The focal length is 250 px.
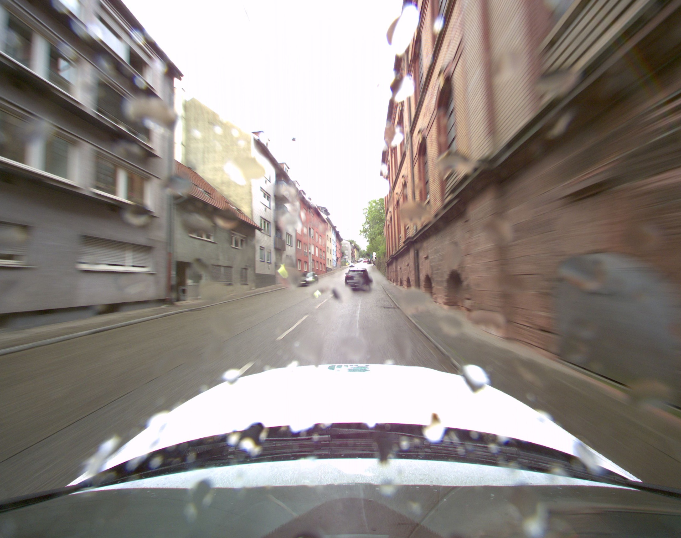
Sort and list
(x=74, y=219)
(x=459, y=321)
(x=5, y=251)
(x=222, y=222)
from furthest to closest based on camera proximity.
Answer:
1. (x=222, y=222)
2. (x=74, y=219)
3. (x=5, y=251)
4. (x=459, y=321)

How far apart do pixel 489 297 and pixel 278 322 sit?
5520mm

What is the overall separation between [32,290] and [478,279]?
12.2m

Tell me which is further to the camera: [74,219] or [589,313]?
[74,219]

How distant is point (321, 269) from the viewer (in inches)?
2078

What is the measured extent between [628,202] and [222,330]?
7.59 metres

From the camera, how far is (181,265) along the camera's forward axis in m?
15.2

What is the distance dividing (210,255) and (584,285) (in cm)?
1697

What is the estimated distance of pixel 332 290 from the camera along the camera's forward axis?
17736 mm

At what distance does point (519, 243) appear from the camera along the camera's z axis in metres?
4.44

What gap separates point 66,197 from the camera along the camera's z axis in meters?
8.29

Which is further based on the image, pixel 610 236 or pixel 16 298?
pixel 16 298

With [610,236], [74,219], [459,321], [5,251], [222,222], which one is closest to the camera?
[610,236]

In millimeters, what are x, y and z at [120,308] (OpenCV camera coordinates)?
(-8923, 1613, 10122)

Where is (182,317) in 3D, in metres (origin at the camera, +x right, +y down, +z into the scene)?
(-5.81, 1.77, 9.10)

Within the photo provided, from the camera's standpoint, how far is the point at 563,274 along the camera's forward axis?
11.5 ft

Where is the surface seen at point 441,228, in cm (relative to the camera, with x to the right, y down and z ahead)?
(336, -134, 890)

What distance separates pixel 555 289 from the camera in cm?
368

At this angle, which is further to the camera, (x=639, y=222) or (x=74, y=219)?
(x=74, y=219)

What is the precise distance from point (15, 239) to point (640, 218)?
1311 centimetres

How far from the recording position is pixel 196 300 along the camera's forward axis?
1449 cm

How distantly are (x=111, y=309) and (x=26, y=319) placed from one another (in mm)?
2654

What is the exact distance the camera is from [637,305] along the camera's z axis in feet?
8.44
